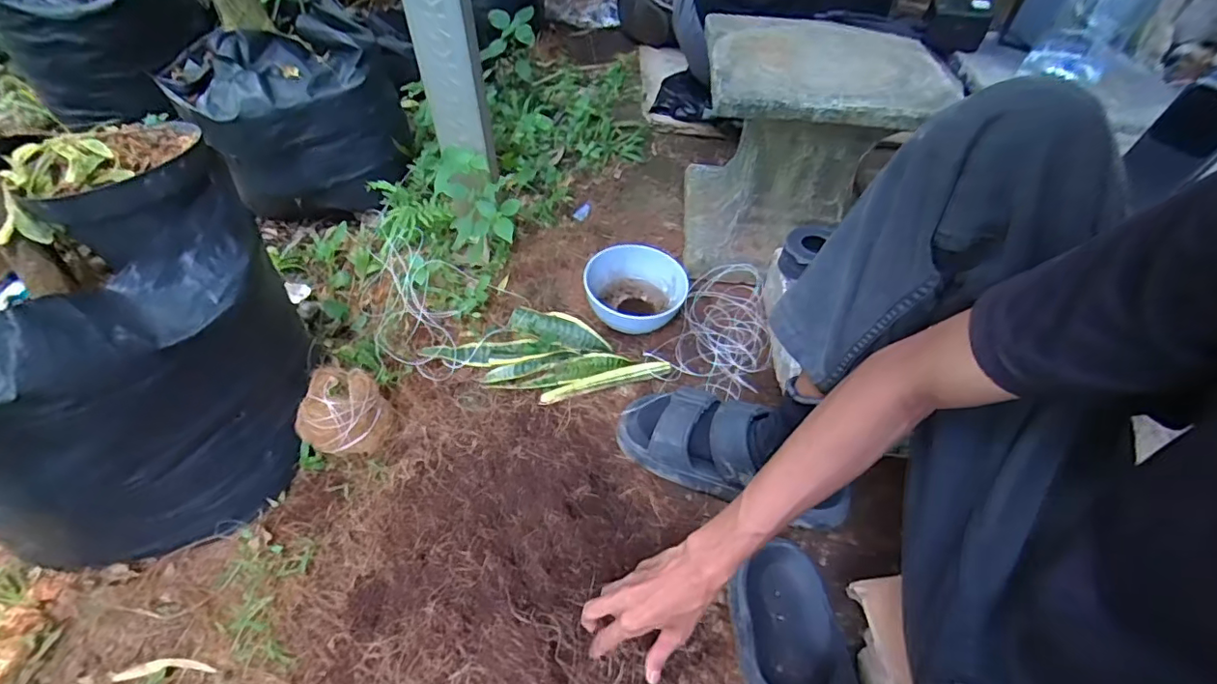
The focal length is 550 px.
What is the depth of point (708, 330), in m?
0.807
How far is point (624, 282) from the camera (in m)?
0.783
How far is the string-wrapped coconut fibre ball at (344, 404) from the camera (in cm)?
64.8
